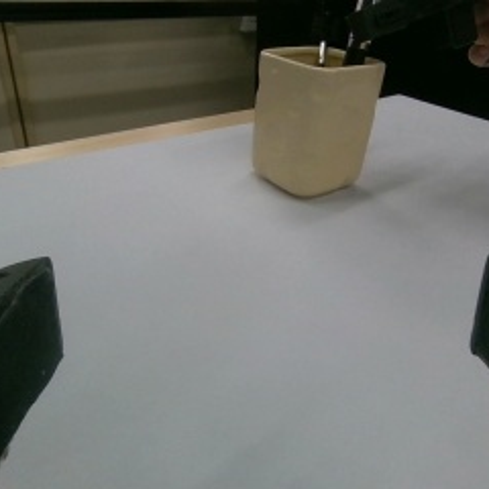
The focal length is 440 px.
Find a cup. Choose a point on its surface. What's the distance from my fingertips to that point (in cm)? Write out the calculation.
Where the fingertips would meet: pixel (260, 274), depth ≈ 11.4 cm
Cup: pixel (316, 100), depth ≈ 32.9 cm
Forward = object depth - fingertip depth = 32.9 - 11.4 = 21.5 cm
Right of the fingertips ≈ 6.0 cm
Down from the fingertips ≈ -11.5 cm
Total distance = sqrt(forward^2 + right^2 + down^2) = sqrt(21.5^2 + 6.0^2 + (-11.5)^2) = 25.1 cm
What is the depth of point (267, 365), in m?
0.23
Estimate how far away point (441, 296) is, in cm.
27.9
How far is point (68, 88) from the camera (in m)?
1.48
